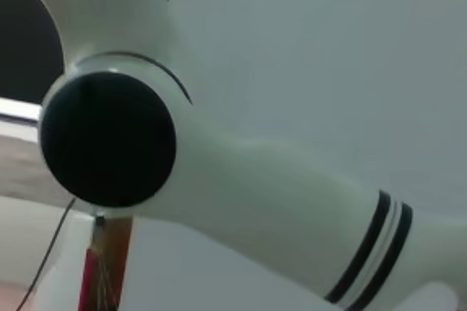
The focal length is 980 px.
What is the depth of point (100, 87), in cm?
38.1
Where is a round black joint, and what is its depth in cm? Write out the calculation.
Pixel: (109, 137)
Opposite edges: (39, 140), (174, 140)
Span in the image = 174 - 39 = 135 px
Physical span ≈ 5.2 cm
Depth = focal length × physical span / span in the image = 980 × 5.2 / 135 = 37.7 cm
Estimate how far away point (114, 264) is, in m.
1.544
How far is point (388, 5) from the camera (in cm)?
69.2
